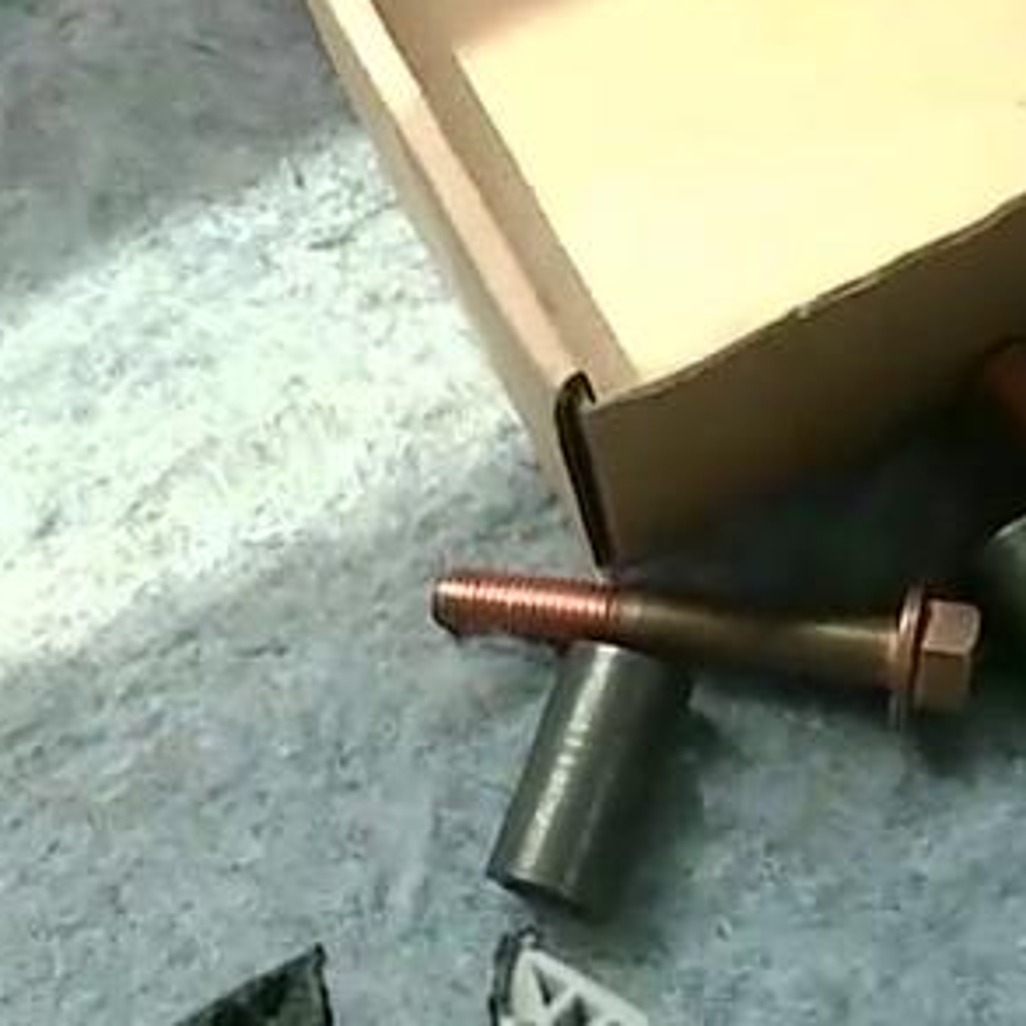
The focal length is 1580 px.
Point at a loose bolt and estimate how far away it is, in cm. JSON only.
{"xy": [705, 635], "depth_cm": 21.3}
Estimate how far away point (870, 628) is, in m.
0.205
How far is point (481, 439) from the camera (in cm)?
24.2
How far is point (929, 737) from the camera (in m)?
0.211
